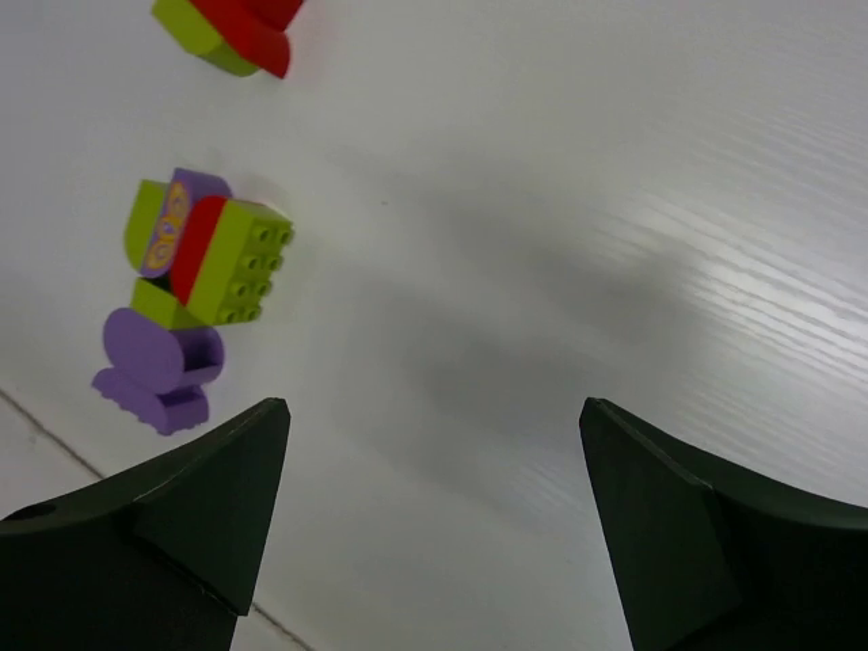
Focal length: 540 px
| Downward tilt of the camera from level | 67° |
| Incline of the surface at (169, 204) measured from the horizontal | 4° |
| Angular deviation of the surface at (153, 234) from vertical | 89° |
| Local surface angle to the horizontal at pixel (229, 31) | 13° |
